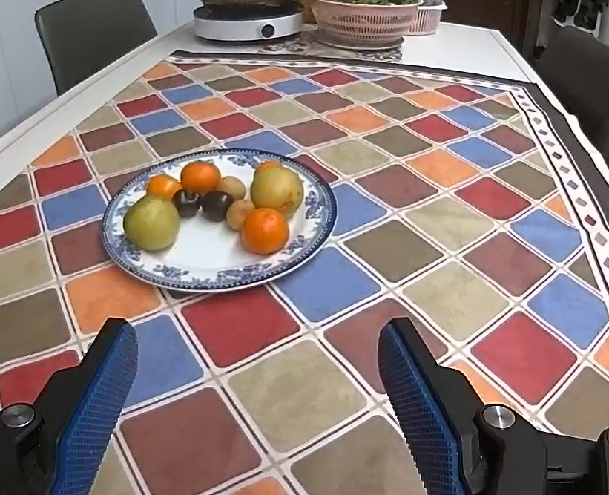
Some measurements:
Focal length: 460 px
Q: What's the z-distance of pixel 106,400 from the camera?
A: About 93 millimetres from the camera.
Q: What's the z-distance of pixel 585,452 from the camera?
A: About 75 millimetres from the camera.
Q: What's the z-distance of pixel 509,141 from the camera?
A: About 570 millimetres from the camera.
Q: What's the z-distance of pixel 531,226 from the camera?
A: About 425 millimetres from the camera.
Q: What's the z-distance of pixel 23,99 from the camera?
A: About 1127 millimetres from the camera.
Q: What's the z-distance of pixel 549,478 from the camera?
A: About 71 millimetres from the camera.
